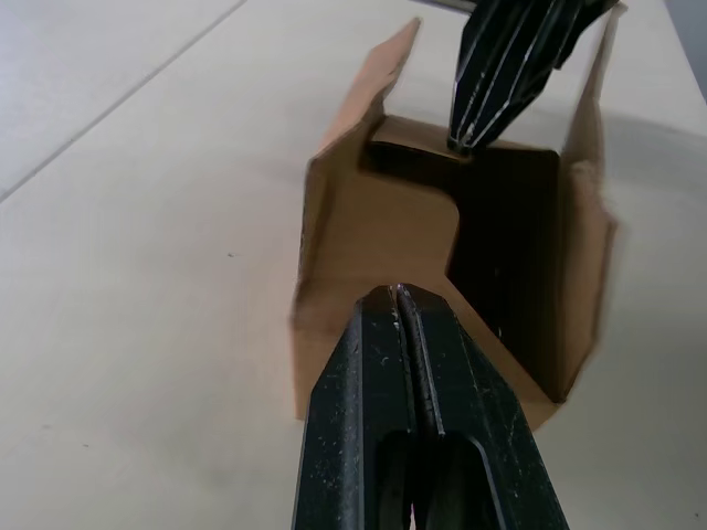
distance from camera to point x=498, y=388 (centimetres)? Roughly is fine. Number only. 6
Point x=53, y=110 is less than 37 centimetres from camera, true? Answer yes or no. yes
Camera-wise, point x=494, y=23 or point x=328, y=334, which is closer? point x=328, y=334
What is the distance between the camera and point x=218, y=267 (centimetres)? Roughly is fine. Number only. 19
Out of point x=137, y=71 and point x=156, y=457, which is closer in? point x=156, y=457
